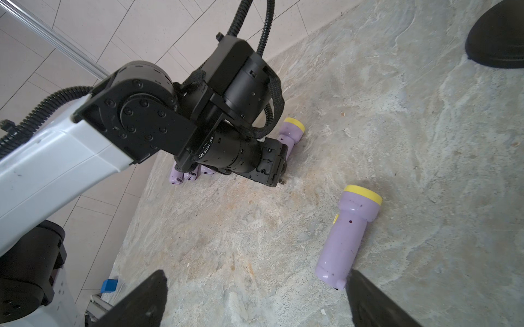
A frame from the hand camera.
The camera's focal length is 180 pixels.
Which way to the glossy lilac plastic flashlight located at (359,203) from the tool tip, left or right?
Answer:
Right
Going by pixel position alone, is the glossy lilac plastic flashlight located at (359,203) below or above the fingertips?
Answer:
Above
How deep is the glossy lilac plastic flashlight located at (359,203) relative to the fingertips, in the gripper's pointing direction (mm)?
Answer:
131 mm
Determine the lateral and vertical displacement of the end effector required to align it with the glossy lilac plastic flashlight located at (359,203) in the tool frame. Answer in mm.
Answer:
133 mm right / 48 mm down
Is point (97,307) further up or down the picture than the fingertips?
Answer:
Down
